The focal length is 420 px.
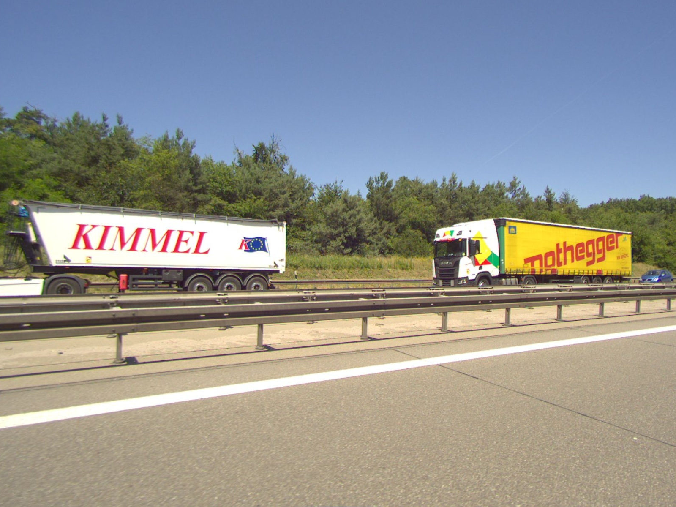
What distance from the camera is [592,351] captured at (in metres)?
6.80

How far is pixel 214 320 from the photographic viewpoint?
232 inches

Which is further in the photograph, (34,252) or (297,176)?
(297,176)

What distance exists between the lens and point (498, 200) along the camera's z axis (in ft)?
224

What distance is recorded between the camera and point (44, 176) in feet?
113

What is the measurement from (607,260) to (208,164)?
3669 cm

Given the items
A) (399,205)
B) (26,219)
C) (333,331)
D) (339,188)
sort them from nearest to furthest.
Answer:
(333,331)
(26,219)
(339,188)
(399,205)

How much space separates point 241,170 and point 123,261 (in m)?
33.2

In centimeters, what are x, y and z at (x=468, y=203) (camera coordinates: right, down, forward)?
(2070, -756, 6559)

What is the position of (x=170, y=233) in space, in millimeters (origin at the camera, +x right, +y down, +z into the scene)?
(-7201, -832, 17975)

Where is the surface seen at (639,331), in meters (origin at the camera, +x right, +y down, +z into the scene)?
(6.35, 1.59, 8.70)

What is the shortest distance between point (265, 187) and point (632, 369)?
44321 mm

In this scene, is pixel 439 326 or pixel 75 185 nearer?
pixel 439 326

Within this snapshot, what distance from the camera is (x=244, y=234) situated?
19.6 meters

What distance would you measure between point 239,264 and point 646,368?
16.3m

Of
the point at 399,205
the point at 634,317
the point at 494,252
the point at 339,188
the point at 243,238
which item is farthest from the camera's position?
the point at 399,205

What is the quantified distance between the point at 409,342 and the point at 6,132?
4307cm

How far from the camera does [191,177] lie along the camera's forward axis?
42.0 m

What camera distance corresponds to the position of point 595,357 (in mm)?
6417

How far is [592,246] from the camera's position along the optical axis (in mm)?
26764

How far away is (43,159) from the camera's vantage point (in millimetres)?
37780

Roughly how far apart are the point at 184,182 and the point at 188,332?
120 ft
